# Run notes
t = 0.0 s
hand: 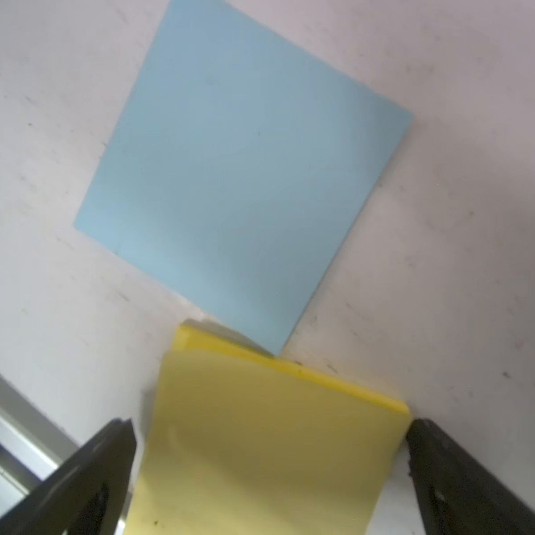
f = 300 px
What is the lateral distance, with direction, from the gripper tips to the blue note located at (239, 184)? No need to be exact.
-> 7 millimeters to the left
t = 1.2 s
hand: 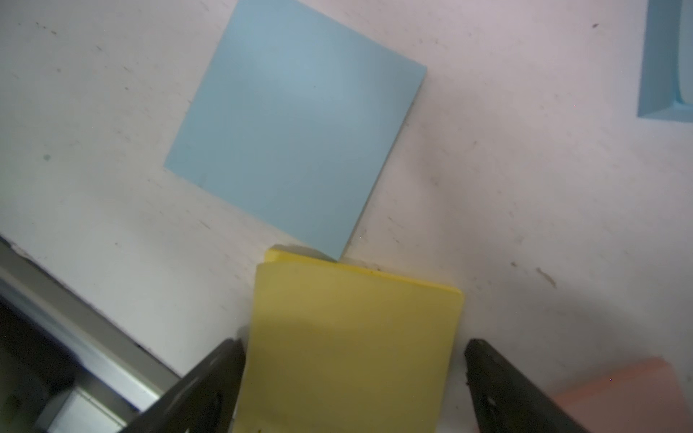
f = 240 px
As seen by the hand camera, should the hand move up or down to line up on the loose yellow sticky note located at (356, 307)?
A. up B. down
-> A
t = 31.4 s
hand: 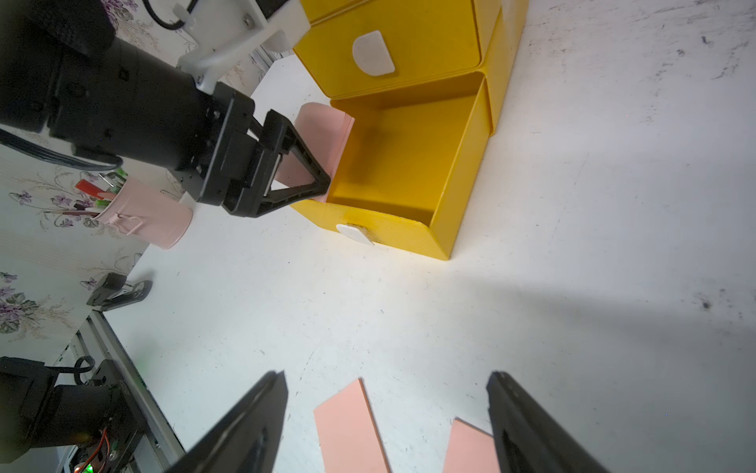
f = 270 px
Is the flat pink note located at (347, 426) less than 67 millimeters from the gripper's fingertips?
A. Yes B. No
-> B
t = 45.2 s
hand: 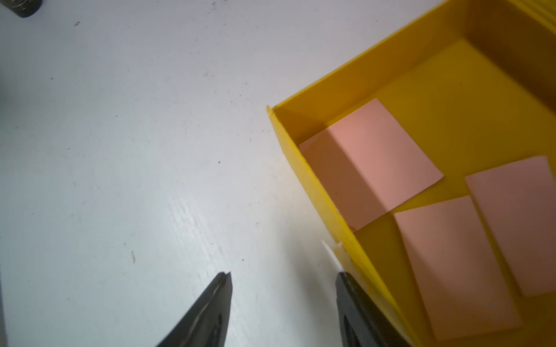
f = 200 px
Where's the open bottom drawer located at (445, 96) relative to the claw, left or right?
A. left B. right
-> B
